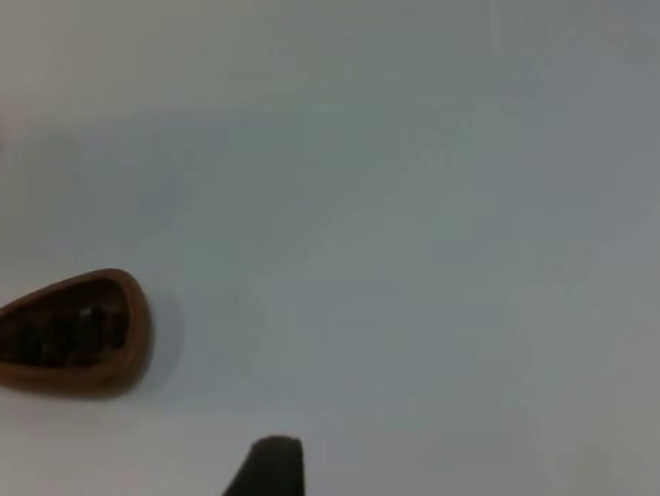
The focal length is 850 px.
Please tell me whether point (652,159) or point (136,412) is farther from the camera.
point (652,159)
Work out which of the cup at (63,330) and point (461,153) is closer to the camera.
the cup at (63,330)
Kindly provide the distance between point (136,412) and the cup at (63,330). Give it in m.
approx. 0.063 metres
